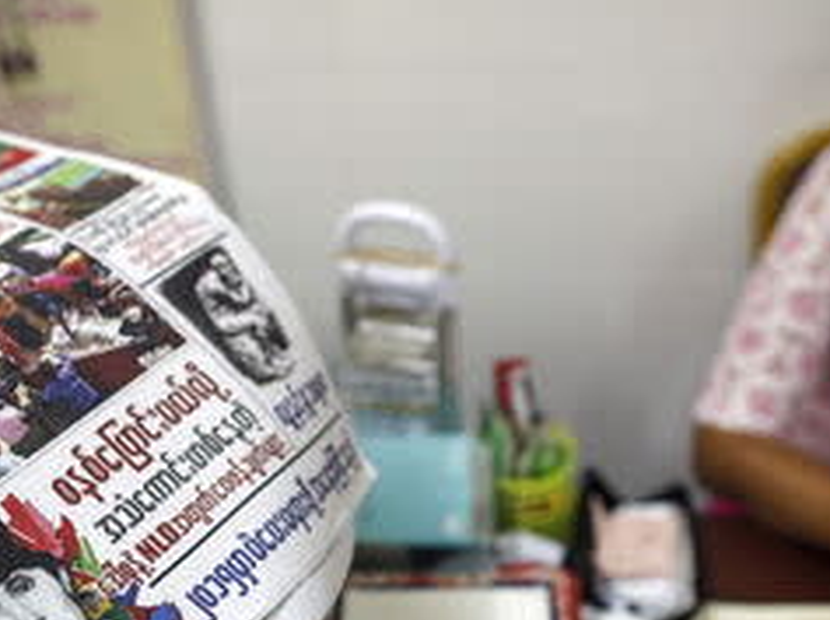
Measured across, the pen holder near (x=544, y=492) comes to 8.3 cm.
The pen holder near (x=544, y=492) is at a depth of 80.2 cm.
